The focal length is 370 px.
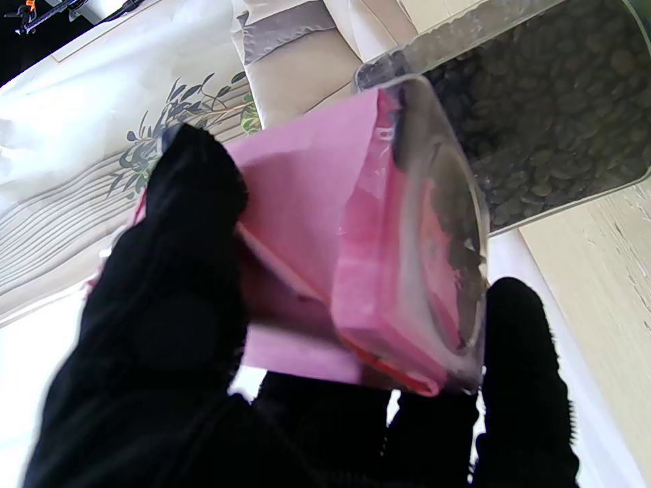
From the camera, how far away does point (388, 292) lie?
0.068 meters

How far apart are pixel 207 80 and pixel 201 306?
81.8 centimetres

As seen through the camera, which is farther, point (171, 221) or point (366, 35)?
point (366, 35)

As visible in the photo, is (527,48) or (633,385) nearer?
(527,48)

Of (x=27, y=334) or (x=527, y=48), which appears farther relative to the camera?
(x=27, y=334)

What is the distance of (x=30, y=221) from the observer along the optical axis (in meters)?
0.853

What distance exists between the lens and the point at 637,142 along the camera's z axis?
5.89 inches

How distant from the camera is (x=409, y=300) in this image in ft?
0.236

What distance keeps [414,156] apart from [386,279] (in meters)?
0.028

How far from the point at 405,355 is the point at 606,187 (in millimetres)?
149

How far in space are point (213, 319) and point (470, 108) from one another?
0.146 m

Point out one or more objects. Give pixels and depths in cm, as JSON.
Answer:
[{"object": "coffee jar", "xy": [557, 104], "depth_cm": 15.0}]

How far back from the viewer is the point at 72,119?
95.1cm

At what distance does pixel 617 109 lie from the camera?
5.73 inches

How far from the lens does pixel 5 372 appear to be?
2.350ft

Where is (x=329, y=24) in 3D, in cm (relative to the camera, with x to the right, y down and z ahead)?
(0.9, -42.3, 72.2)

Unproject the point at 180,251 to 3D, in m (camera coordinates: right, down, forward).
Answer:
(-0.024, 0.001, 0.062)

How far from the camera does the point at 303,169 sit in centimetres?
8.4
